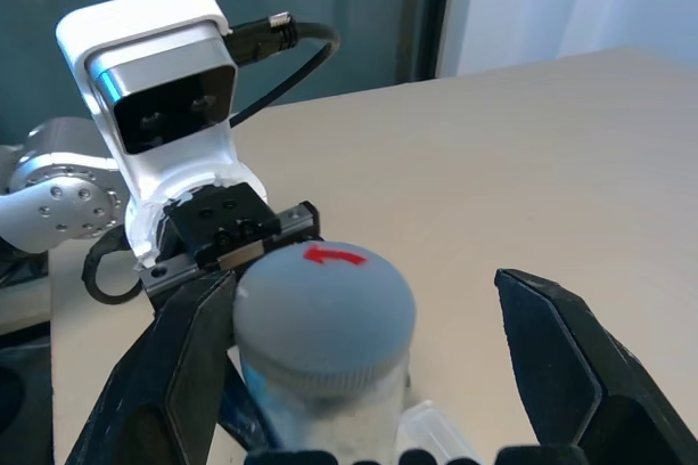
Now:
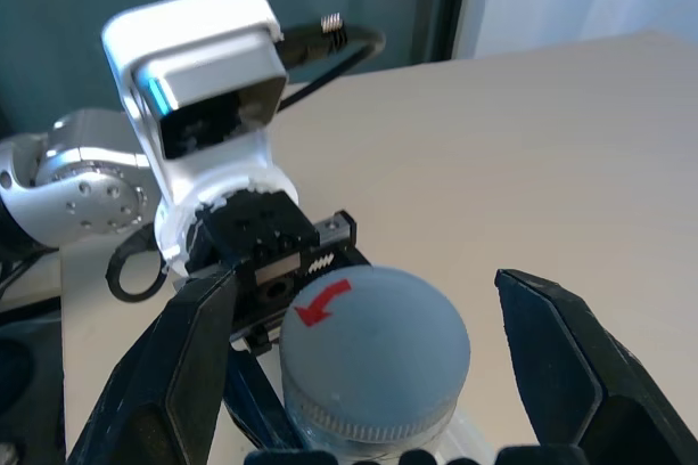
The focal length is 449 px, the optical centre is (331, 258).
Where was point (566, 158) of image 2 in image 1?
[547, 168]
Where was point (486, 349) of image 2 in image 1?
[473, 354]
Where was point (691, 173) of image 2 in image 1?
[668, 179]
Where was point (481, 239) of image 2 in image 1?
[465, 248]
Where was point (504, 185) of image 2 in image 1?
[488, 194]
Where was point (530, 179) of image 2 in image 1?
[512, 188]
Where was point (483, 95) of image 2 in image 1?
[465, 109]
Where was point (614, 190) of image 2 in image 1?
[594, 197]
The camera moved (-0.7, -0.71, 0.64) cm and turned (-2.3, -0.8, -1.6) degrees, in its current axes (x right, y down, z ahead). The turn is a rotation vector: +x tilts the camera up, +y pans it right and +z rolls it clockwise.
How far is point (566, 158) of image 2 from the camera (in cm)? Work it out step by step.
In image 1: (547, 168)
Lens distortion: small
Without the rotation = (547, 168) rotated by (2.3, 0.8, 1.6) degrees = (559, 155)
Shift in x = 559 - 566 = -7 px, too small to triangulate
Depth ≈ 63.4 cm
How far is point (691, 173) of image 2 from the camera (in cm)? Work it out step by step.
In image 1: (668, 179)
Lens distortion: small
Without the rotation = (668, 179) rotated by (2.3, 0.8, 1.6) degrees = (683, 169)
Shift in x = 683 - 691 = -8 px, too small to triangulate
Depth ≈ 61.1 cm
